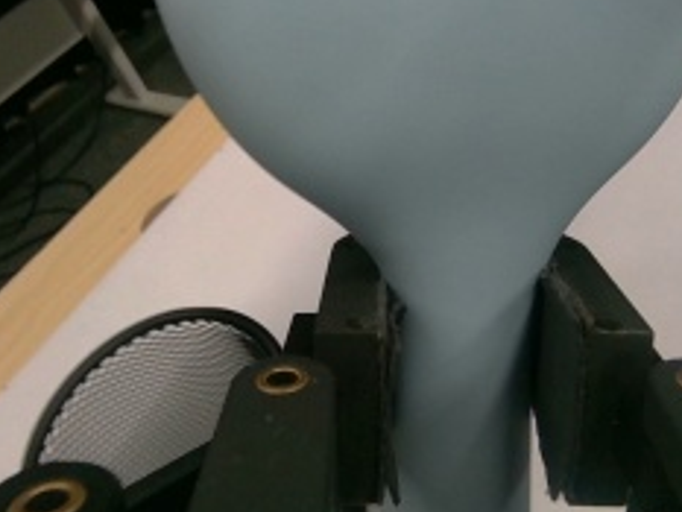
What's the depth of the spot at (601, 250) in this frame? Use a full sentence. Along the camera's viewing axis, the spot at (601, 250) is 31.1 centimeters out.
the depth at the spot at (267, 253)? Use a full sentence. Looking through the camera, the spot at (267, 253) is about 38.0 centimeters away.
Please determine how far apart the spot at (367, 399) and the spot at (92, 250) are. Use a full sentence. The real-world distance between the spot at (367, 399) and the spot at (92, 250) is approximately 42.4 centimeters.
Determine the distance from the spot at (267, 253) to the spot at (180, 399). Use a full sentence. The direct distance between the spot at (267, 253) and the spot at (180, 399) works out to 14.7 centimeters.
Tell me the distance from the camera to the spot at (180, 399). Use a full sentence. Along the camera's viewing axis, the spot at (180, 399) is 24.5 centimeters out.
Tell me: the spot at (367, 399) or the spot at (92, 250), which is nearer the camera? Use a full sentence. Comparing the spot at (367, 399) and the spot at (92, 250), the smaller distance from the camera belongs to the spot at (367, 399).
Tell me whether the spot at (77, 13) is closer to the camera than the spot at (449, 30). nope
